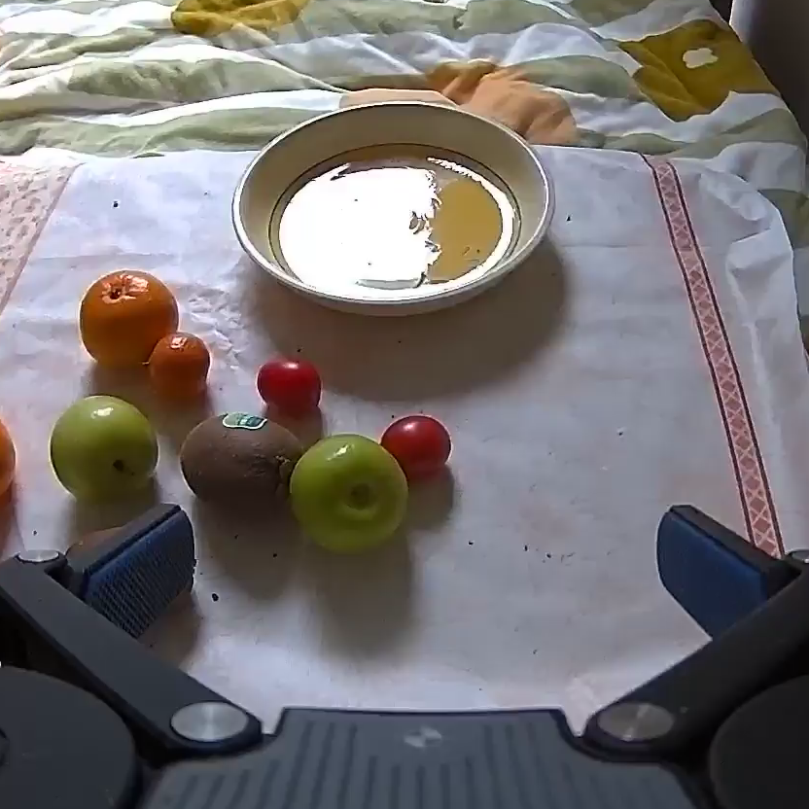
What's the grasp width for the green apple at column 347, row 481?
My estimate is 50 mm.

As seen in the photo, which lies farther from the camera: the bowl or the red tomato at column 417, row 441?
The bowl is farther.

